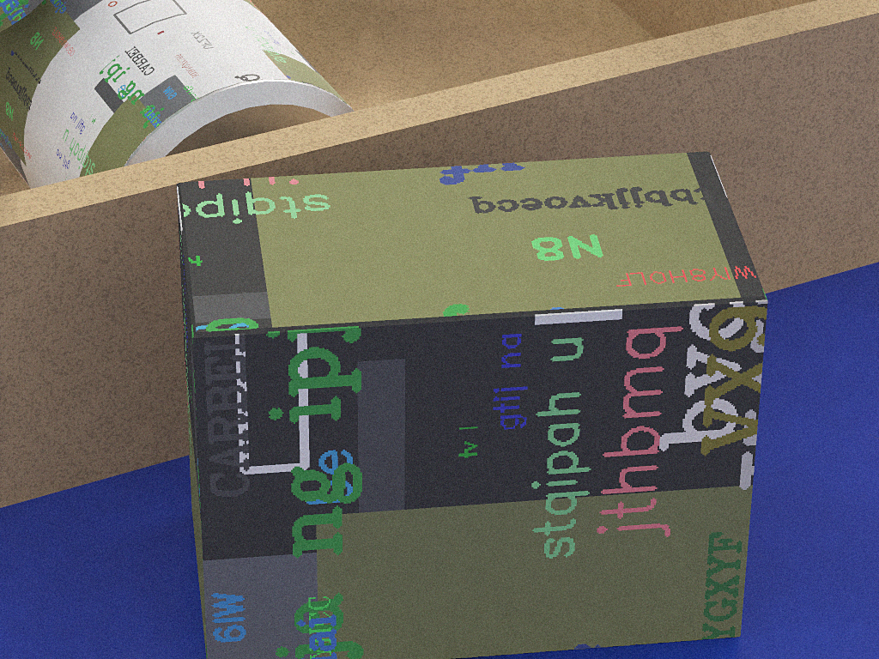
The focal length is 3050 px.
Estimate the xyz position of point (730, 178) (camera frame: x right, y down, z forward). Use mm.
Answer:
(72, -37, 754)

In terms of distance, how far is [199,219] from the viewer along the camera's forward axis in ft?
2.097

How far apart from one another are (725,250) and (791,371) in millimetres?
126

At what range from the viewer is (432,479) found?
631 mm

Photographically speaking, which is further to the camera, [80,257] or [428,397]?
[80,257]

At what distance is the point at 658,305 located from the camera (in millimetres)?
614

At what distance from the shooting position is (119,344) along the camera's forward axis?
695 millimetres

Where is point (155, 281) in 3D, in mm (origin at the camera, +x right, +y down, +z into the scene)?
(-64, -11, 690)

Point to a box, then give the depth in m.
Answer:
(469, 408), 0.622 m

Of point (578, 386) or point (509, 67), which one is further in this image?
point (509, 67)

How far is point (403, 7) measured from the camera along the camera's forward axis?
2.956ft

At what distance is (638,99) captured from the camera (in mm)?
727

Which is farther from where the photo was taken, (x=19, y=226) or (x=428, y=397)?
(x=19, y=226)

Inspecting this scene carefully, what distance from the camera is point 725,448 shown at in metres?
0.636

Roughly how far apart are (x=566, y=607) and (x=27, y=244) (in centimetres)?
14.2

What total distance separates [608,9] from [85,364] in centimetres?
26.6

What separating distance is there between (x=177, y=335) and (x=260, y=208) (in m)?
0.068

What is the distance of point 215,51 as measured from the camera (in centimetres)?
72.5
